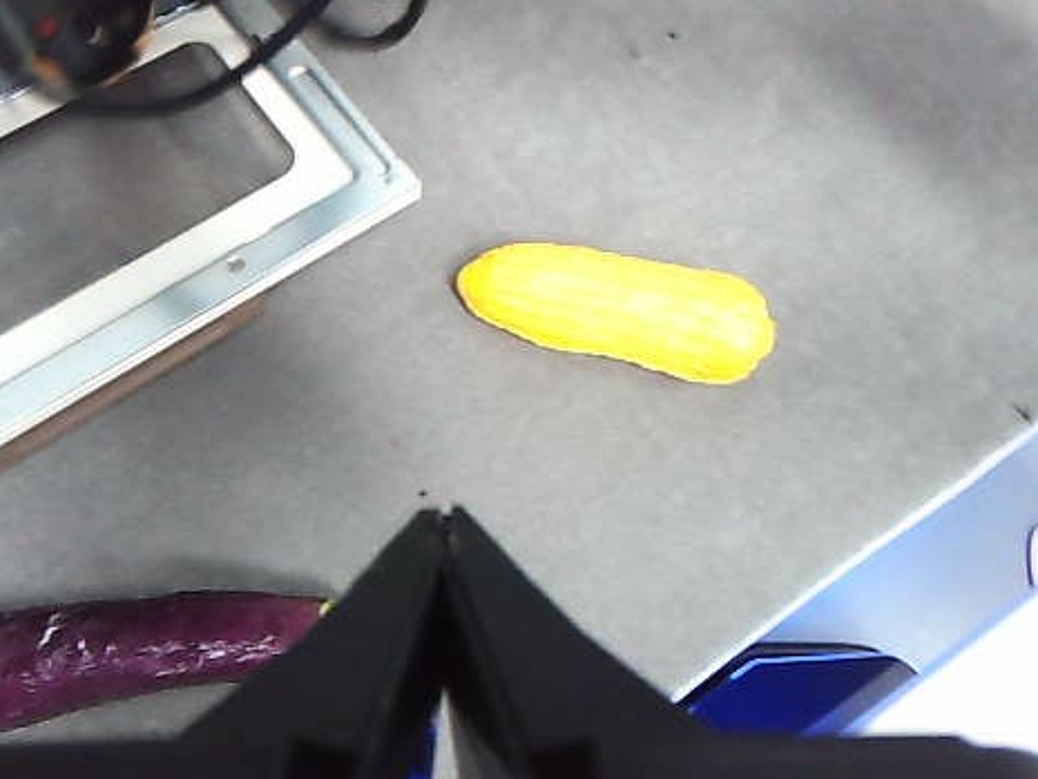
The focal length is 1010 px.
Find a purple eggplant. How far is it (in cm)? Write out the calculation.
Location: (18, 668)
Edges: (111, 601), (132, 695)
Apparent size = sqrt((132 - 111)^2 + (695 - 601)^2) = 96 px
True size ≈ 3.4 cm
Depth = focal length * true size / apparent size = 1010 * 3.4 / 96 = 35.8 cm
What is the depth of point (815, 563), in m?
0.425
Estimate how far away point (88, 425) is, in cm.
44.3
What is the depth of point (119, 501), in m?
0.430
